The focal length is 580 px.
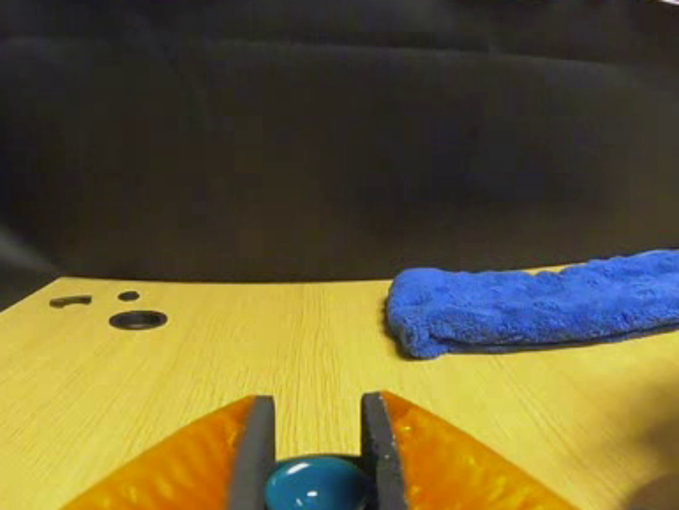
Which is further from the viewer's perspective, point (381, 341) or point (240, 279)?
point (240, 279)

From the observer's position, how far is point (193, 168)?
544mm

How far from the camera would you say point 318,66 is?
50.6cm

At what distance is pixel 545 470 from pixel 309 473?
19.8 cm

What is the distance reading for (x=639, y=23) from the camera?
51.8cm

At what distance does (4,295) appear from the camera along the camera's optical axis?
570 mm

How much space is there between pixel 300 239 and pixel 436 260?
0.510 feet

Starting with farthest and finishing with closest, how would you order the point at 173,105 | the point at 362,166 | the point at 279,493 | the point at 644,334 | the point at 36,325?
the point at 362,166 > the point at 173,105 > the point at 36,325 > the point at 644,334 > the point at 279,493

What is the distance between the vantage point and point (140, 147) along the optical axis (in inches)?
20.66

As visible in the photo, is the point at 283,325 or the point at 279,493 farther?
the point at 283,325

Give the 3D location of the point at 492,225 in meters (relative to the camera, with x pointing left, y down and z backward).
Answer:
(-0.171, -0.034, -0.614)

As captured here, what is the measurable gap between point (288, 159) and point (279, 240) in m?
0.102

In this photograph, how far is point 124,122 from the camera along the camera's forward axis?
50.9cm

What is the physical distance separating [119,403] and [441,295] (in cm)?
30.8

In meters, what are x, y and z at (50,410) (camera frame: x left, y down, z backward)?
(0.180, 0.122, -0.318)

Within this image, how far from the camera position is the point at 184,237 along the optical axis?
0.581 m

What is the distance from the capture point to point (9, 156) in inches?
19.84

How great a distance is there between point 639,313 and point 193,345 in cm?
37.6

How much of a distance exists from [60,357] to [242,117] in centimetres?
30.3

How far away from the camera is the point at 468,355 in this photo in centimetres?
44.4

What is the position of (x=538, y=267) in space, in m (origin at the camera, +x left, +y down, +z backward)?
(-0.238, 0.024, -0.651)

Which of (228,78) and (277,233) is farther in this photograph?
(277,233)

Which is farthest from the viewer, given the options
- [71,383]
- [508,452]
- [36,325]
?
[36,325]
